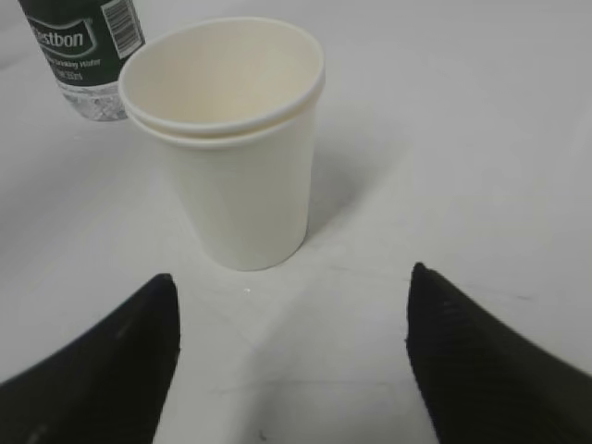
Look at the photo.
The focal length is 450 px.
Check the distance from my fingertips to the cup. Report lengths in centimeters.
5.4 centimetres
